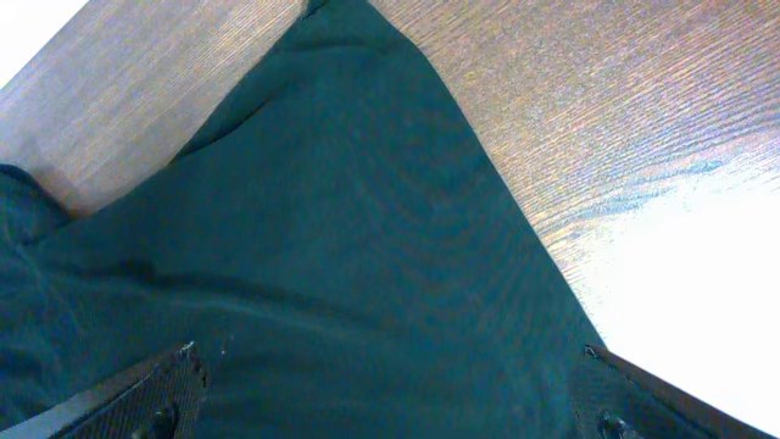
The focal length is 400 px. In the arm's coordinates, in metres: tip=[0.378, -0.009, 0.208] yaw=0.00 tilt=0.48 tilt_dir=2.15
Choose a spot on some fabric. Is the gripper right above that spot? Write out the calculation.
Fabric: pixel (323, 249)
Where the gripper would land: (464, 256)
Error right in the image ~ -0.116 m
Error up in the image ~ 0.001 m
Image right, in the arm's axes = (cos(yaw), sin(yaw)) = (cos(0.00), sin(0.00)) = (1.000, 0.000)
Image up, in the arm's axes = (-sin(yaw), cos(yaw)) = (0.000, 1.000)
Move = error right * image right + error up * image up = -0.116 * (1.000, 0.000) + 0.001 * (0.000, 1.000) = (-0.116, 0.001) m
New position = tip + move = (0.378, -0.009) + (-0.116, 0.001) = (0.262, -0.008) m
Length of the move = sqrt((-0.116)**2 + 0.001**2) = 0.116 m
Lined up (within 0.02 m)? 0.116 >= 0.02, so no
